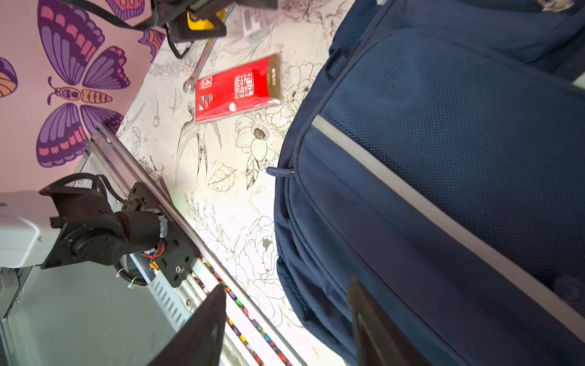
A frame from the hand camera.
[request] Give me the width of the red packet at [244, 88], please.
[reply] approx. 0.078 metres
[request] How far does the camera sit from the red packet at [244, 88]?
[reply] approx. 0.331 metres
